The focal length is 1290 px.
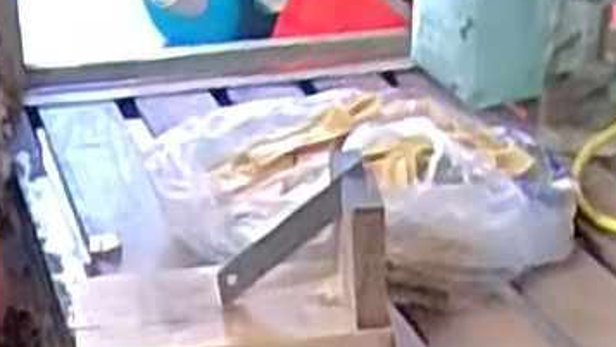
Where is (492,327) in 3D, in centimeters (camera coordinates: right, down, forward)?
(9.9, 8.3, 68.5)

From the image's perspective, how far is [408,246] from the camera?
72.5 centimetres

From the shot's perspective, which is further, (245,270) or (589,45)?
(589,45)

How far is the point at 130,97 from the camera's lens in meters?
1.014

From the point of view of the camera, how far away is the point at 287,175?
2.600 feet

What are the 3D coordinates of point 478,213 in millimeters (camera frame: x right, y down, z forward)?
(99, 23, 740)

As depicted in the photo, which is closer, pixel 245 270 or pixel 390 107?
pixel 245 270

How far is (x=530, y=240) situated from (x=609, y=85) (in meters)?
0.234

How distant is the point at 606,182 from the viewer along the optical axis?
893 mm

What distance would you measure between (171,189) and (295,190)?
0.283ft

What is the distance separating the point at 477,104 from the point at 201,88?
223mm

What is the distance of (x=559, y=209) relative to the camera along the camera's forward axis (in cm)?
77.3

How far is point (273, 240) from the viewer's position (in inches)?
26.78

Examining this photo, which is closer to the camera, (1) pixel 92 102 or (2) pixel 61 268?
(2) pixel 61 268

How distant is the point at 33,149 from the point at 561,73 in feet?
1.256

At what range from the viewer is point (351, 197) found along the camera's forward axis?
0.681m

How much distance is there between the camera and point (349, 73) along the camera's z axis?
1074 mm

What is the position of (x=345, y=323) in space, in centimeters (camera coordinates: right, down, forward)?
(1.9, 7.7, 65.8)

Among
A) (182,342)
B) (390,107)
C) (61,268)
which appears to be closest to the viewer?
(182,342)

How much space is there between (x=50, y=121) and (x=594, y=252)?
451mm

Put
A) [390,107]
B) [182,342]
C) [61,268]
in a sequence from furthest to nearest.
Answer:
[390,107] > [61,268] > [182,342]

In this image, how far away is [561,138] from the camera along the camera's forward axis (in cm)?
96.7

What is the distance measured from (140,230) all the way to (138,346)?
19.4cm
